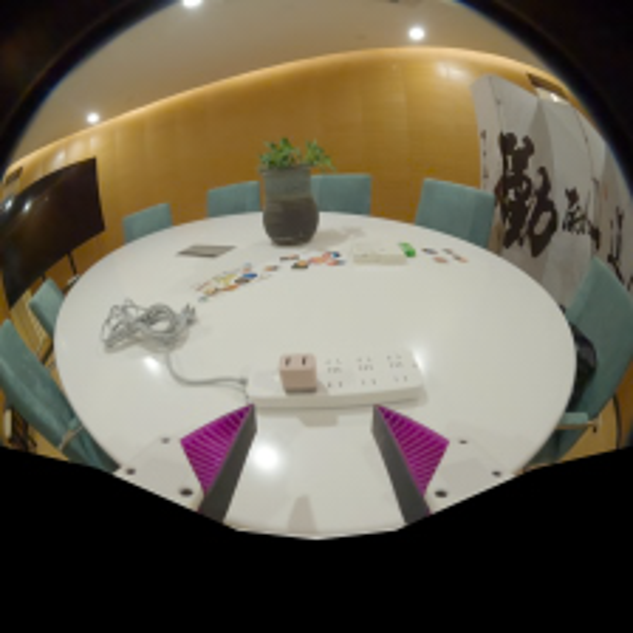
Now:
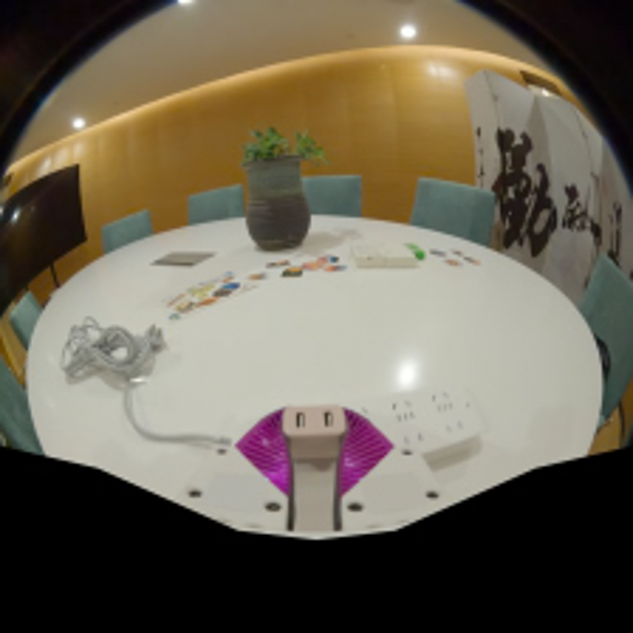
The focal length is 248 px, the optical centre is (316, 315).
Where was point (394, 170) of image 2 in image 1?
[405, 168]
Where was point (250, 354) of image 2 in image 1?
[264, 326]
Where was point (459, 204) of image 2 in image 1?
[460, 205]
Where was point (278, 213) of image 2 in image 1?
[290, 214]
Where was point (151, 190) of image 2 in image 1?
[168, 182]
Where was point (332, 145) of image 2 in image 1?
[345, 142]
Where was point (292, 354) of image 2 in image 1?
[295, 327]
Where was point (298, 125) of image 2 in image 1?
[312, 122]
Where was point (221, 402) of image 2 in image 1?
[242, 358]
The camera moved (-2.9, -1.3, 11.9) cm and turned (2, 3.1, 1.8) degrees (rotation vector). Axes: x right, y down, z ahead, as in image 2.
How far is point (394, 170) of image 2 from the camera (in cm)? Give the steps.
In image 1: (405, 168)
Lens distortion: too large to triangulate
Depth ~ 215.3 cm
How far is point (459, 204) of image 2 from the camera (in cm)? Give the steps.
In image 1: (460, 205)
Lens distortion: too large to triangulate
Depth ~ 103.6 cm
